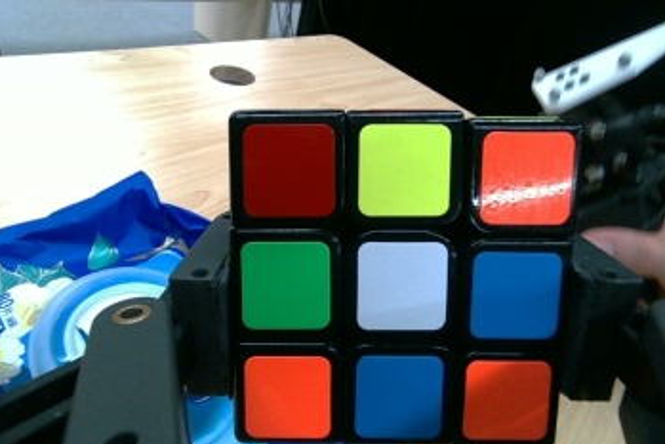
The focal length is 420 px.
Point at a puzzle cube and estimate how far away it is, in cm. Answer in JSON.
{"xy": [401, 286], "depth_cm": 7.1}
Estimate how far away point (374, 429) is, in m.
0.074
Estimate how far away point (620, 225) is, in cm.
21.3
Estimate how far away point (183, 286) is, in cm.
6.9
